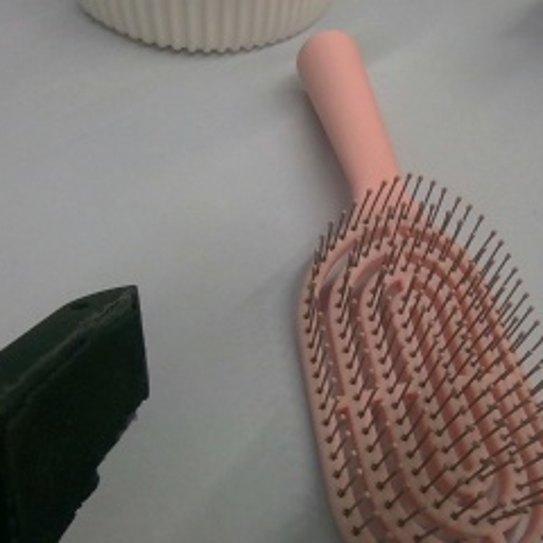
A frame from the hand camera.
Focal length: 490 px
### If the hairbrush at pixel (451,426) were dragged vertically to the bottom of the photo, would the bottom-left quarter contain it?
no

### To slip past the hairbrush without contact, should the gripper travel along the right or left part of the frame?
left

